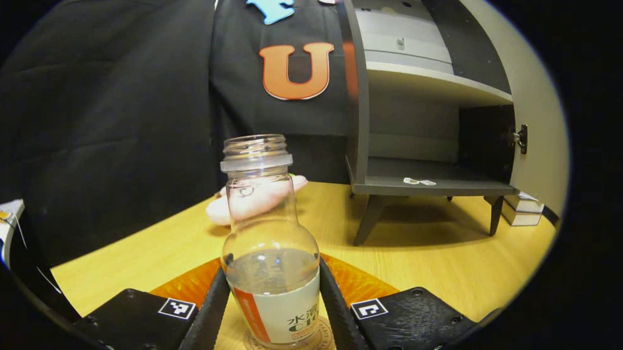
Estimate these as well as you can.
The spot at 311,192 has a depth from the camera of 627 mm.
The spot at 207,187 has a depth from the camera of 757 mm.
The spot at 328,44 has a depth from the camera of 629 mm.
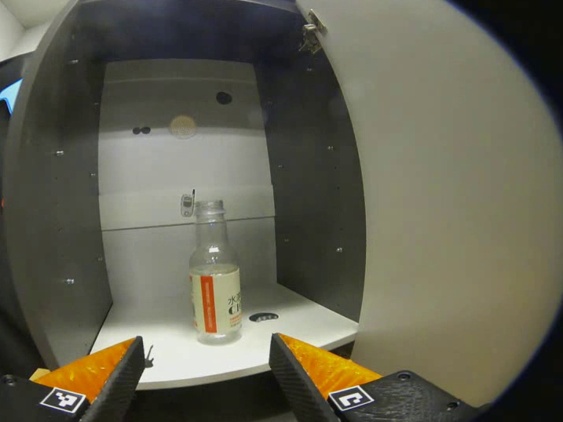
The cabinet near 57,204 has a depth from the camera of 182 mm.
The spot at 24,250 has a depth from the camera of 110 mm.
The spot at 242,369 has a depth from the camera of 207 mm.
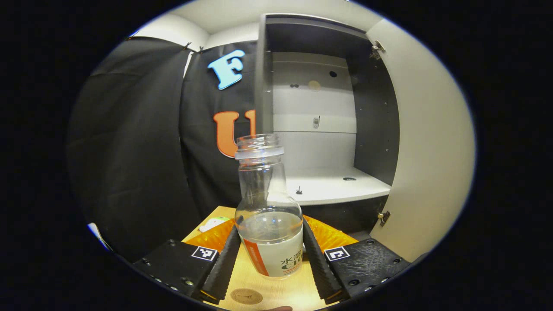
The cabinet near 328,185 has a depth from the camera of 344 mm.
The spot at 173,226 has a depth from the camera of 578 mm.
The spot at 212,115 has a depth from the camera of 718 mm.
